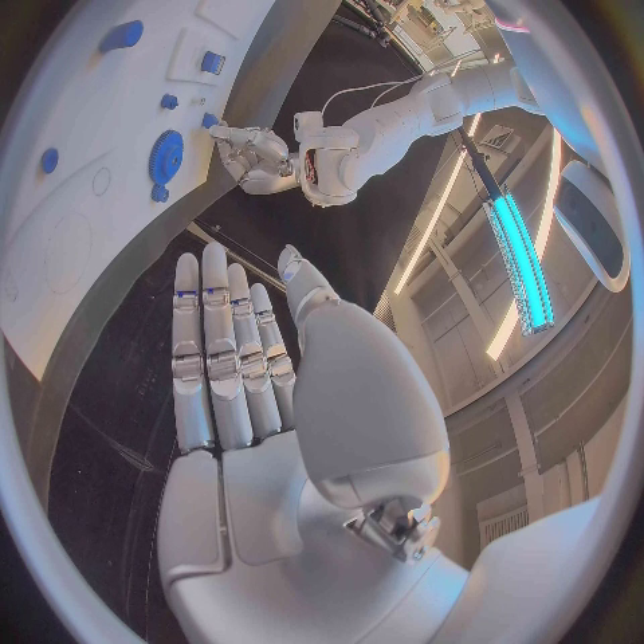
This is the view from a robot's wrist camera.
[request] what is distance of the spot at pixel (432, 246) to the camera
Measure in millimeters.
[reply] around 2401 mm
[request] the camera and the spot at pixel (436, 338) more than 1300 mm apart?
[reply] yes
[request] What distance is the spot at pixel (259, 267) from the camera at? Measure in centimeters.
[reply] around 97.1 cm
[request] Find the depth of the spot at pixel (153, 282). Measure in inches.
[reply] around 22.6 in
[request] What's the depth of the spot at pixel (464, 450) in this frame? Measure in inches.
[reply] around 59.5 in
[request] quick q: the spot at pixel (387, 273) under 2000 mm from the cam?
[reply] yes
